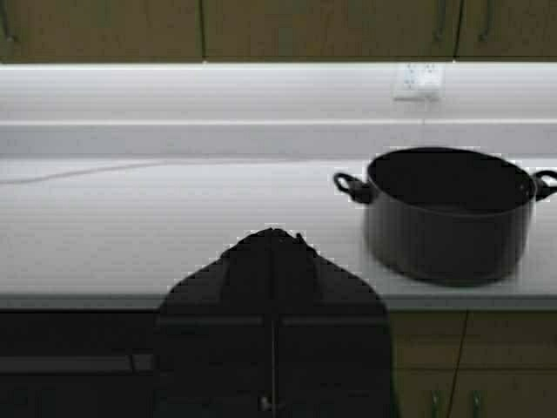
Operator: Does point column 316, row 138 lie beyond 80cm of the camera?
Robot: yes
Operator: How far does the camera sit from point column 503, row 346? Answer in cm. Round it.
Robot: 94cm
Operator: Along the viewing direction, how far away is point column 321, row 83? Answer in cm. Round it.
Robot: 130cm
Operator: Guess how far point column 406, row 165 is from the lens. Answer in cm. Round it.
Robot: 107cm
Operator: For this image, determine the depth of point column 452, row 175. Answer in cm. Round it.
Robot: 108cm
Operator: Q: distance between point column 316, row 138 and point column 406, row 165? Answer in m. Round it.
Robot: 0.31m
